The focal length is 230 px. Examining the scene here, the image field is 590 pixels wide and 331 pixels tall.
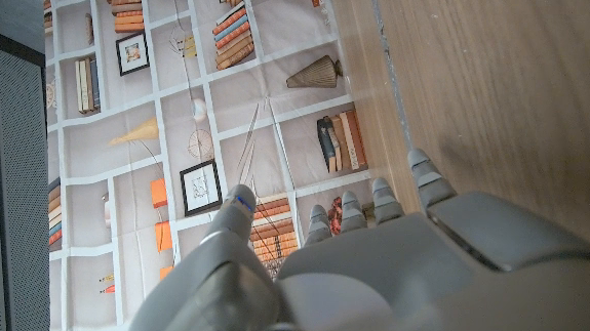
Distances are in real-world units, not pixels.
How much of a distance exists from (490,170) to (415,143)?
10.6 centimetres

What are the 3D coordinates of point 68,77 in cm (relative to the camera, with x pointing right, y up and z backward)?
(-65.5, 23.4, -68.6)

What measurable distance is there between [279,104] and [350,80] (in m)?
0.172

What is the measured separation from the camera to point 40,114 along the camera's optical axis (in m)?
1.264

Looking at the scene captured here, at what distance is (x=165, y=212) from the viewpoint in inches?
21.99

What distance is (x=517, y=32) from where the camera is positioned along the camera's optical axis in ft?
0.344

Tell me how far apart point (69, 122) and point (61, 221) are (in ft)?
0.825

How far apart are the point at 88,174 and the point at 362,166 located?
70.5cm

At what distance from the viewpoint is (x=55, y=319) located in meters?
0.563

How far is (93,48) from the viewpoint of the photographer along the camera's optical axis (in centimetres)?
68.4

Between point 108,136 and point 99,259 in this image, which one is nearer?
point 99,259

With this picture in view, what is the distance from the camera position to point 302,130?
53.7 cm

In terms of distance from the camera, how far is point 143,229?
0.561 metres

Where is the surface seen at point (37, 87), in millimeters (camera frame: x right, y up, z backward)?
(-1386, 385, -1282)

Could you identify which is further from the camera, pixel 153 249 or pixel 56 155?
pixel 56 155

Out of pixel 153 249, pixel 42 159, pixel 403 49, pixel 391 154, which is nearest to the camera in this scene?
pixel 403 49

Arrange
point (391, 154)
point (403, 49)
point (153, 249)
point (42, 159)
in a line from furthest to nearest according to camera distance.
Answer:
point (42, 159) → point (153, 249) → point (391, 154) → point (403, 49)

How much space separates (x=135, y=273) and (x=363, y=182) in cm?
56.8

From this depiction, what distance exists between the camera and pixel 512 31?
107 mm

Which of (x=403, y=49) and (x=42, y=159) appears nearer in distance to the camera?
(x=403, y=49)

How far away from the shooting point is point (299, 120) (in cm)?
54.1

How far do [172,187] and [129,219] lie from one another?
0.132m

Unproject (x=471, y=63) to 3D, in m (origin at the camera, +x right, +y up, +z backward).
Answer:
(0.107, 0.057, -0.137)
